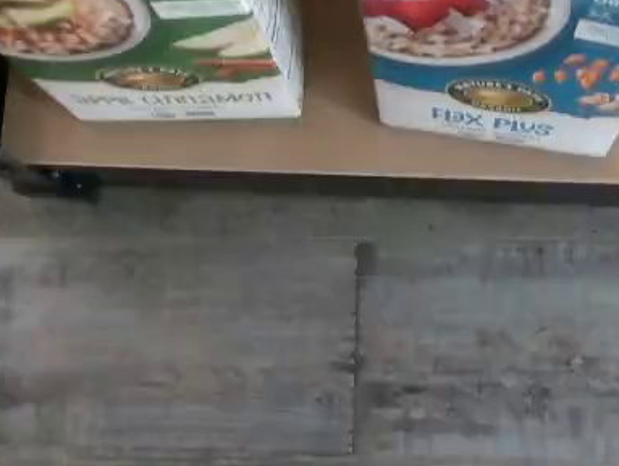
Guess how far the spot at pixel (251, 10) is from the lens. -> That's 40.5cm.
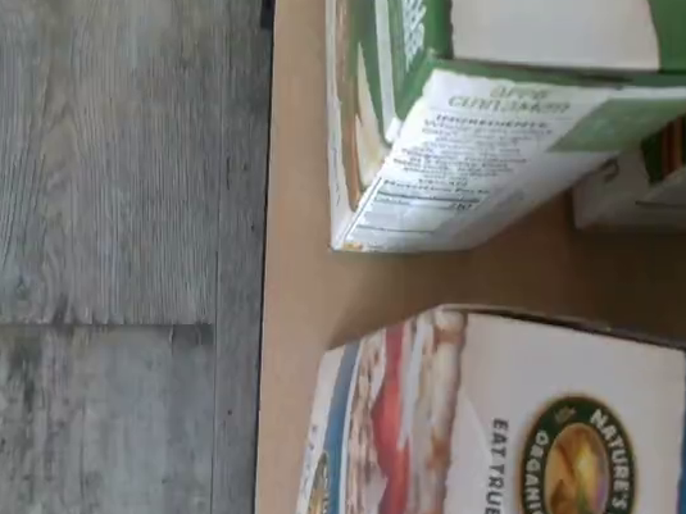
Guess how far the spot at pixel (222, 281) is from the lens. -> That's 41.6cm.
